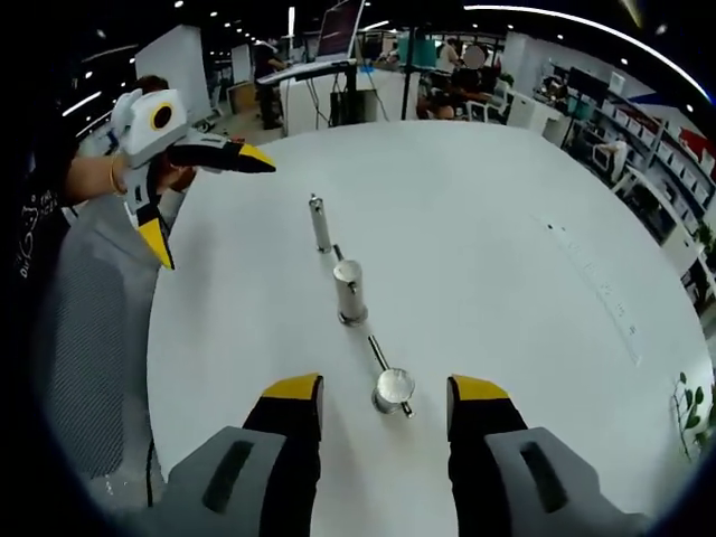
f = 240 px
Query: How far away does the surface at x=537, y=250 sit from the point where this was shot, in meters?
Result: About 0.264 meters
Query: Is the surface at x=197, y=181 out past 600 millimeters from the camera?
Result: Nope
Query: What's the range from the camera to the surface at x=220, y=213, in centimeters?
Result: About 30.5 centimeters
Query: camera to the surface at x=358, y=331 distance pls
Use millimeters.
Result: About 200 millimeters
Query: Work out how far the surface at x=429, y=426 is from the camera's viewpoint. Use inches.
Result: About 5.9 inches
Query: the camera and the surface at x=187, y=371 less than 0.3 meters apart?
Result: Yep
